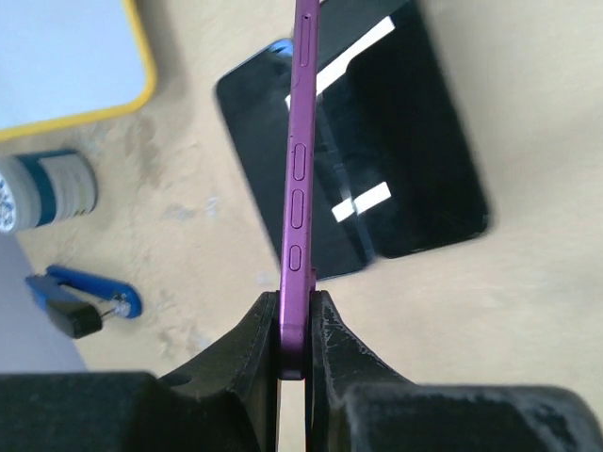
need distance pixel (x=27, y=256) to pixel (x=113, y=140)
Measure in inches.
9.9 in
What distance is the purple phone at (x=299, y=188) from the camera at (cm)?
11.5 cm
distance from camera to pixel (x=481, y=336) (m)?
0.229 m
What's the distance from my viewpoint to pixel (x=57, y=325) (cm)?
37.9 cm
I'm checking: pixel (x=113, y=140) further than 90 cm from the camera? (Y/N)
N
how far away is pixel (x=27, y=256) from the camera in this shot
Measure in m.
0.502 m
